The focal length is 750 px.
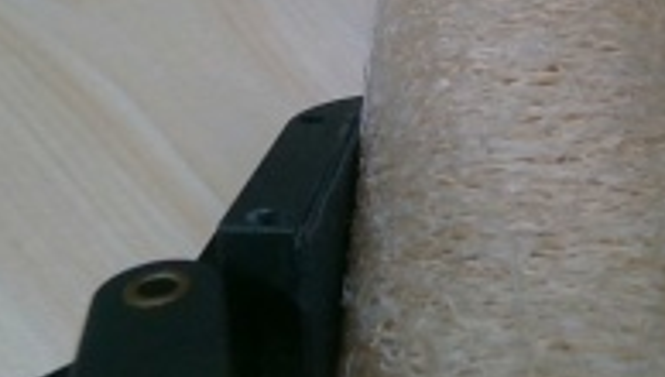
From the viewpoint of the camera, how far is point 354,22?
0.178 metres

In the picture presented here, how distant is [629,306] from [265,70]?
13.1 centimetres

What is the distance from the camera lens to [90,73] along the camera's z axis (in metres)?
0.182

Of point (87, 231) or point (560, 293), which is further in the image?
point (87, 231)

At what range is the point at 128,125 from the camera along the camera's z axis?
0.175m

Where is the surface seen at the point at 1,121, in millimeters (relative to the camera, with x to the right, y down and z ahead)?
(-72, -16, 180)

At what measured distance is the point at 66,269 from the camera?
0.539ft

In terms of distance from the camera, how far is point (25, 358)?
0.158 meters

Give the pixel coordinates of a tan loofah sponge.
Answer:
(550,200)

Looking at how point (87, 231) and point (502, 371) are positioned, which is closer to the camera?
point (502, 371)

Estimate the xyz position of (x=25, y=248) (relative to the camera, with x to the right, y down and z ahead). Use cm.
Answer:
(-6.1, 1.1, 16.7)

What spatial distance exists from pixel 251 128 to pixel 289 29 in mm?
27

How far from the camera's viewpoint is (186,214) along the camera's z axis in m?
0.165

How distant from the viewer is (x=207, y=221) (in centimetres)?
16.3

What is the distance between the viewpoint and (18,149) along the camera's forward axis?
177 millimetres
